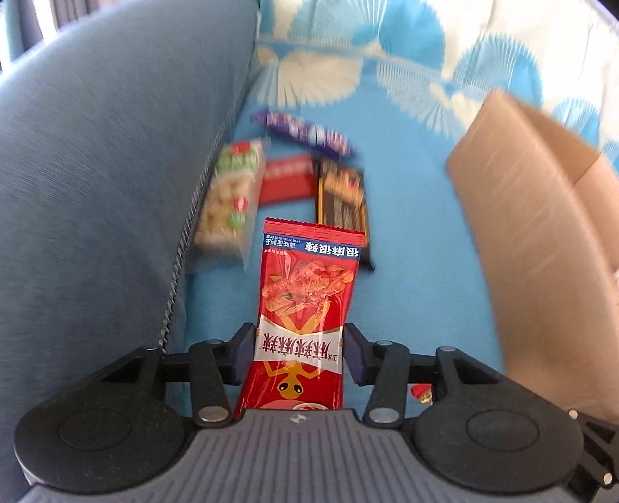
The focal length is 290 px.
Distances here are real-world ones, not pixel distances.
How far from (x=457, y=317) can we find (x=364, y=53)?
41.1 centimetres

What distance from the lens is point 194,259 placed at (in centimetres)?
20.9

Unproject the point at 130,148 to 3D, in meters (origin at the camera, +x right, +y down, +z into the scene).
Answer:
(-0.080, -0.047, 0.108)

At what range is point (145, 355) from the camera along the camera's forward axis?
3.22 inches

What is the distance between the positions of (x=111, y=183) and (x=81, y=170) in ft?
0.05

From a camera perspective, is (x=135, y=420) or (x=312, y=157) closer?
(x=135, y=420)

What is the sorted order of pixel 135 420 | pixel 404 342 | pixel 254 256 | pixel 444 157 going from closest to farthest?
1. pixel 135 420
2. pixel 404 342
3. pixel 254 256
4. pixel 444 157

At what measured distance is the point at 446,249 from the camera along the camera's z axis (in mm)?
265

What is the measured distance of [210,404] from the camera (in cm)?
6.1

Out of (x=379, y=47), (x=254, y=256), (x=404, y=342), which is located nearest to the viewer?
(x=404, y=342)

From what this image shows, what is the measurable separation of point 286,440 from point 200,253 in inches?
7.06

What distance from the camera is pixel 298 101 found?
1.154 feet

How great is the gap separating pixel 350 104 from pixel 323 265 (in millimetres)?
316

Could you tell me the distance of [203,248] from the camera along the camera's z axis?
0.678 ft

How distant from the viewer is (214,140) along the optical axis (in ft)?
0.77

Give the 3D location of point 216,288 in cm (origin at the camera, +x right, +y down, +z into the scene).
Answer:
(-7.1, 2.8, 21.4)

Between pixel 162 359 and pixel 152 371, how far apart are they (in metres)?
0.01

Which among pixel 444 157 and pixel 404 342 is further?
pixel 444 157

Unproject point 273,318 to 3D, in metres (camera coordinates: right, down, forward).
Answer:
(-0.017, 0.032, 0.137)

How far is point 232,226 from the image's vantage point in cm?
21.0

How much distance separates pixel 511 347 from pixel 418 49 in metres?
0.47

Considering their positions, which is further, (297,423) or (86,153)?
(86,153)

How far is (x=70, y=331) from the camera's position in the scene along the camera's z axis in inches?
2.74
